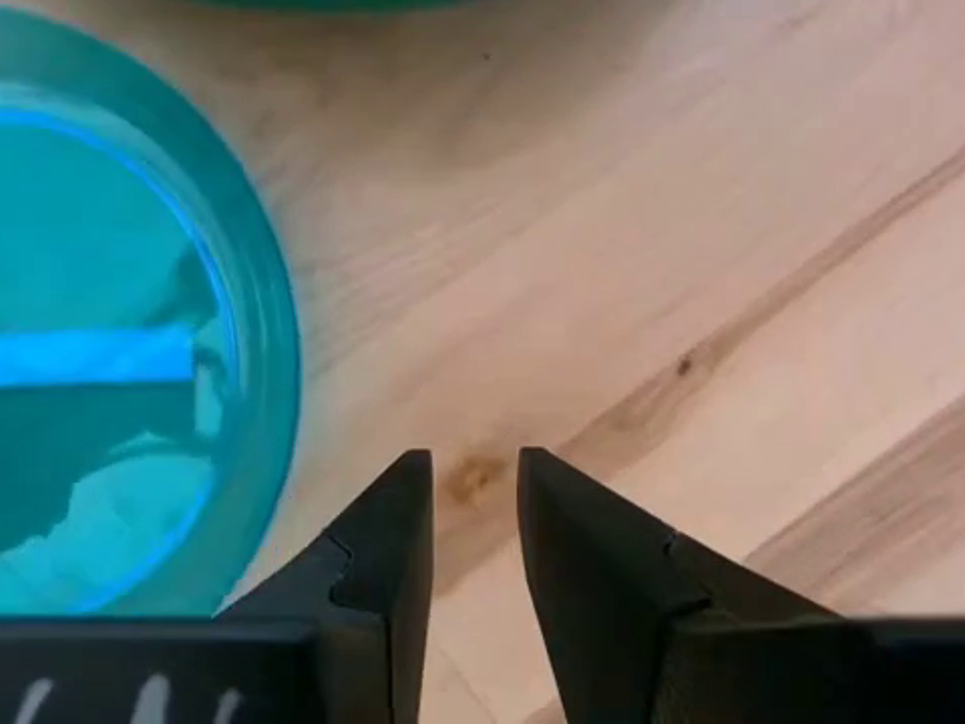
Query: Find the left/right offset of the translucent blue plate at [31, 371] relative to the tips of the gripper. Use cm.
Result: 9.9 left
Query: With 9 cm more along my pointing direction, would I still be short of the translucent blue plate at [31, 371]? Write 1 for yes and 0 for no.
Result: 0
